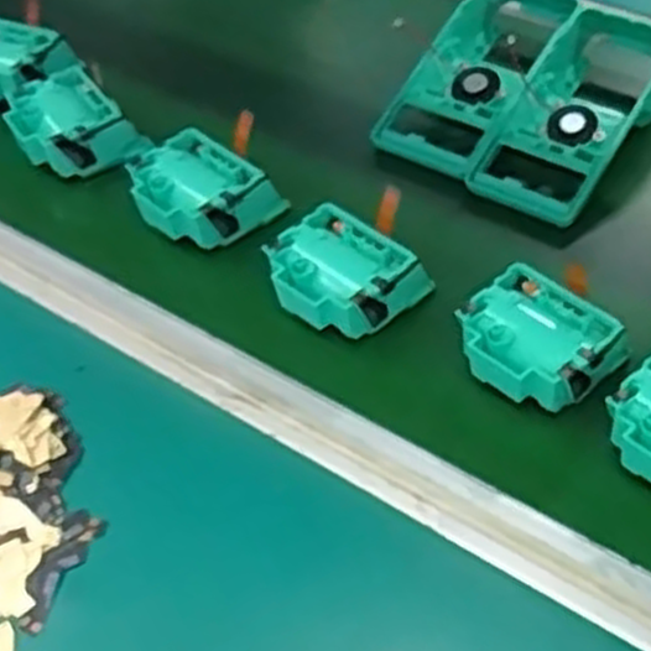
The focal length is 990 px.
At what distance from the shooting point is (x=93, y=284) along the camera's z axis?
0.65m

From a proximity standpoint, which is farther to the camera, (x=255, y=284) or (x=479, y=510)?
(x=255, y=284)

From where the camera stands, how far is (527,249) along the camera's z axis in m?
0.61

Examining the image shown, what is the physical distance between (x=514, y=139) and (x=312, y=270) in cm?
18.7

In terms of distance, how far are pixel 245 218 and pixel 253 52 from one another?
0.756 feet

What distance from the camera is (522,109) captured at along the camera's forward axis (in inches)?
26.65

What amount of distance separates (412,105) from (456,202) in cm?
9.3

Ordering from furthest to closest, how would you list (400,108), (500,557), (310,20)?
(310,20), (400,108), (500,557)

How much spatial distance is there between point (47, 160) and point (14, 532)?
0.928 ft

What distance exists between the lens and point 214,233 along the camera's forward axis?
24.52 inches

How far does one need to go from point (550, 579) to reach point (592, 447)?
8.1 cm

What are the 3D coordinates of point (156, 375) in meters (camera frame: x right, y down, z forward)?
(-0.094, 0.028, 0.566)

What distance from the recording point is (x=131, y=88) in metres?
0.78

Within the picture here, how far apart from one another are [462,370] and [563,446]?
7.0 cm

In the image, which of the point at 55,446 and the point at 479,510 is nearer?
the point at 479,510

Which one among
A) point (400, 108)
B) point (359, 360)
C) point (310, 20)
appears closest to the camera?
point (359, 360)

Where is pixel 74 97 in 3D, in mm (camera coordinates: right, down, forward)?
(-170, -156, 706)

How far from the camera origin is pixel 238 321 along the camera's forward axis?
2.012 feet

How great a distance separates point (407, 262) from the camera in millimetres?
567

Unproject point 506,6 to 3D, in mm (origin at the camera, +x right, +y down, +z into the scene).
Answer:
(139, -243, 762)

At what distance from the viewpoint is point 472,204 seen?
65.1 centimetres

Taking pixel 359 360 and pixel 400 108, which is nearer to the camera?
pixel 359 360

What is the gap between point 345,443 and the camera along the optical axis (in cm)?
51.7
